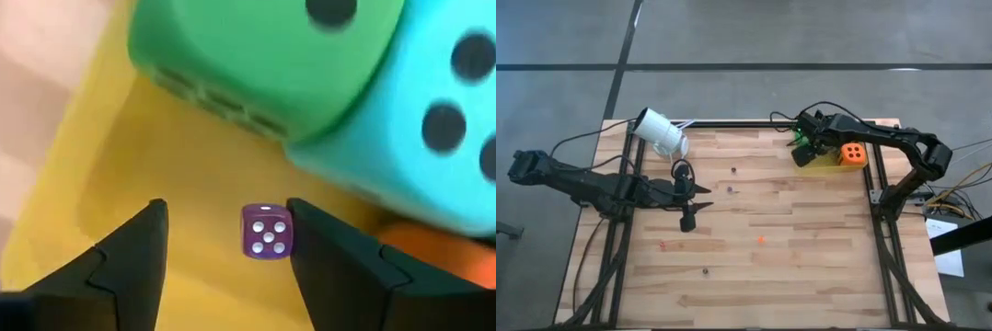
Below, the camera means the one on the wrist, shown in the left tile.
If the hand keeps moving straight where it points, how far until the fingertips are level with the green die @ <268, 41> in millimetres?
=> approximately 19 millimetres
which way in the cam pic up or down so the jaws face the teal die @ <444, 119>
=> up
How big a vertical shift, in the gripper frame, aims the gripper at the green die @ <268, 41> in millimetres?
=> 51 millimetres up
Report the distance the teal die @ <444, 119> lies ahead of the fingertips along the gripper's heading. Answer in millimetres.
=> approximately 20 millimetres
